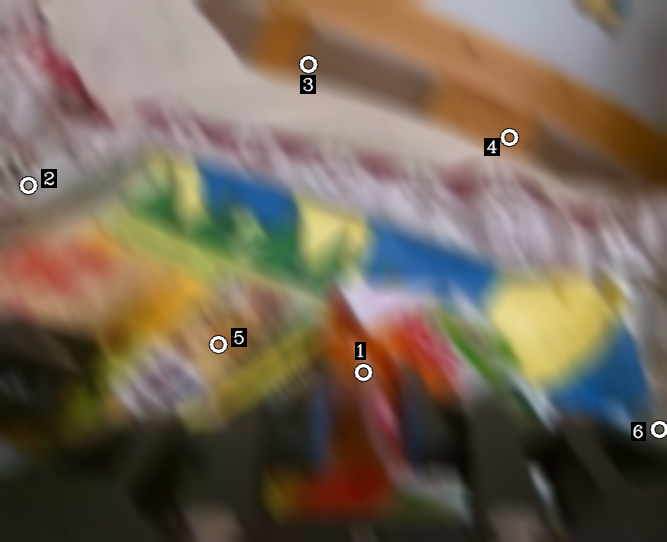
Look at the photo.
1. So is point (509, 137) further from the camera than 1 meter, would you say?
no
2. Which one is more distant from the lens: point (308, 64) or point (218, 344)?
point (308, 64)
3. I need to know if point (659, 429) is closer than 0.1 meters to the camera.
no
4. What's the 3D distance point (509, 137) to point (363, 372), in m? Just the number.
0.432
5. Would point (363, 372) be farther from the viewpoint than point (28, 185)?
no
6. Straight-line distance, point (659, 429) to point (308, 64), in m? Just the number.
0.451
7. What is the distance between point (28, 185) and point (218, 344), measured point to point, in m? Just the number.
0.205
